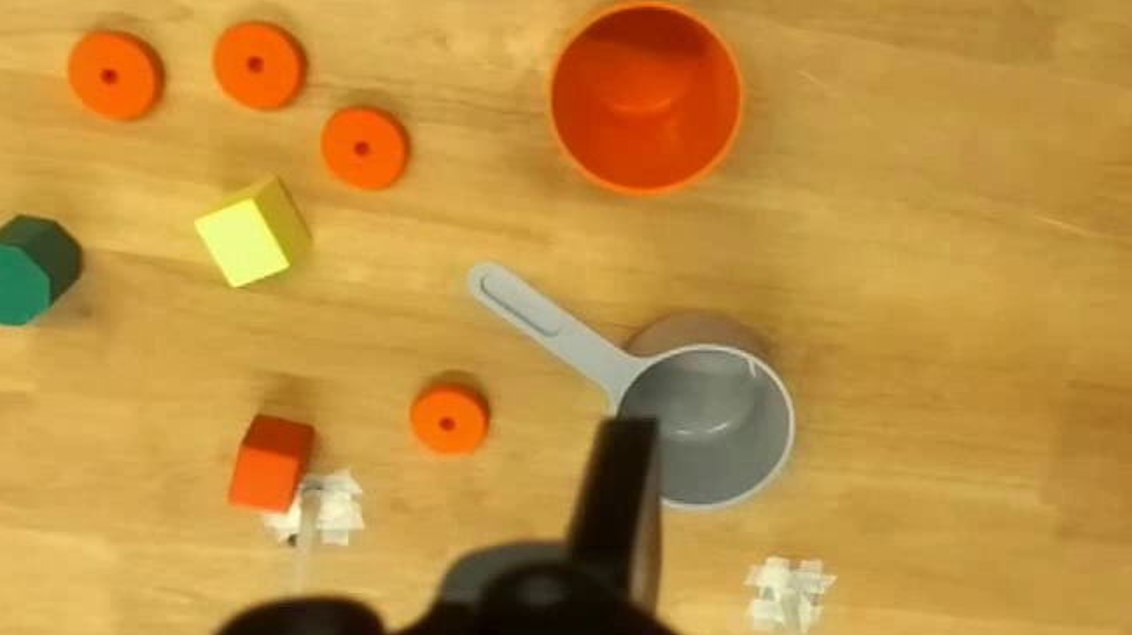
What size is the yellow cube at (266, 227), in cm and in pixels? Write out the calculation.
Physical span ~ 4.0 cm
Edge pixels: (213, 257), (296, 211)
Apparent span = sqrt((296 - 213)**2 + (257 - 211)**2) = 95 px
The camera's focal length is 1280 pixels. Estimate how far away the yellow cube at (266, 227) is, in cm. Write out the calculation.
Depth = focal length * physical span / apparent span = 1280 * 4.0 / 95 = 53.9 cm
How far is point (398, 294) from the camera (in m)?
0.61
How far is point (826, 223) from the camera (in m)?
0.62
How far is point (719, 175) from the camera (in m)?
0.61
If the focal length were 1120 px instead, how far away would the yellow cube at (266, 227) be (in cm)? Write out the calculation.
Depth = focal length * physical span / apparent span = 1120 * 4.0 / 95 = 47.2 cm
